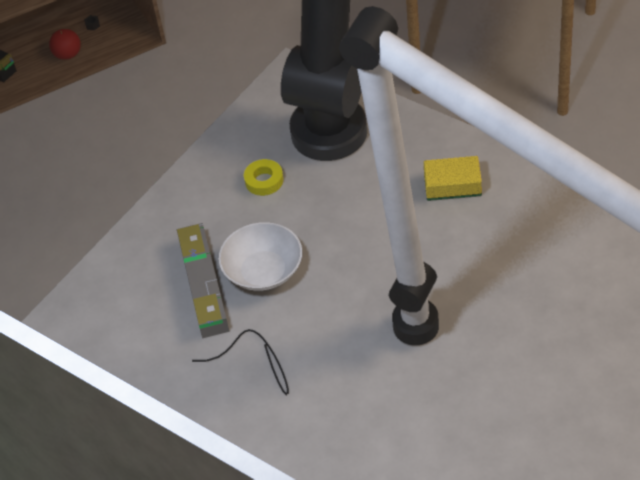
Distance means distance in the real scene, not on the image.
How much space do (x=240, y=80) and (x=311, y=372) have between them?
185.2cm

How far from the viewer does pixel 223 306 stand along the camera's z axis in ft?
7.28

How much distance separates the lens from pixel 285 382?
7.080 ft

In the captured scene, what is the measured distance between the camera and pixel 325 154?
241.7 centimetres

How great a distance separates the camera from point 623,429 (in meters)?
2.06

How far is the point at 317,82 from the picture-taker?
7.642 feet

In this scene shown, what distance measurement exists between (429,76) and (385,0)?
2377mm

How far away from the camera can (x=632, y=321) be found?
2.17 m

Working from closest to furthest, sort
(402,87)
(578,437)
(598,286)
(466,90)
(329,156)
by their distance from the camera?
(466,90) < (578,437) < (598,286) < (329,156) < (402,87)

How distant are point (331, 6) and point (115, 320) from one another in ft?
1.93

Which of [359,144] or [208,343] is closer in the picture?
[208,343]

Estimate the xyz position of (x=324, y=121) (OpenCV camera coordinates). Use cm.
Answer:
(0.7, -19.3, 239.5)

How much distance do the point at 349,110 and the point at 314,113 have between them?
0.06 meters

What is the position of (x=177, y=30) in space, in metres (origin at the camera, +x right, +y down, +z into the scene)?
(-0.392, -0.577, 4.052)

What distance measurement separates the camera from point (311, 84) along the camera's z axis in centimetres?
233.3

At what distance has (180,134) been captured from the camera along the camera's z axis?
149.52 inches

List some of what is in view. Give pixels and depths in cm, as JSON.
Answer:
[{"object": "bowl", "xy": [260, 256], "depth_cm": 231.3}]

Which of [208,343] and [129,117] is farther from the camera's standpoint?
[129,117]
